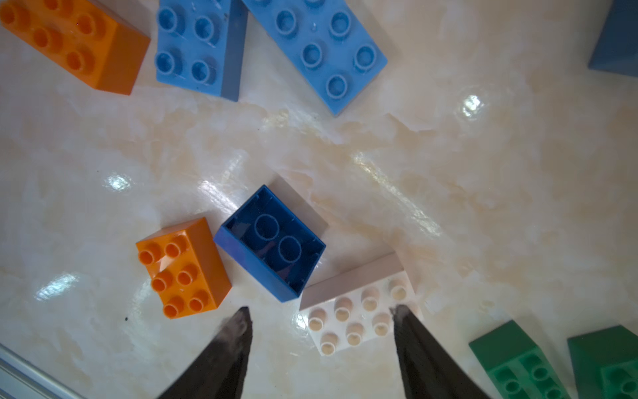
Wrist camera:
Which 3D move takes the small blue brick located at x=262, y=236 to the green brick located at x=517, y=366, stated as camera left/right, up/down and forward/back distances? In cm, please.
Right 14.2 centimetres / down 7.2 centimetres / forward 1.4 centimetres.
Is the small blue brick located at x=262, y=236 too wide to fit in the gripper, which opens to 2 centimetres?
Yes.
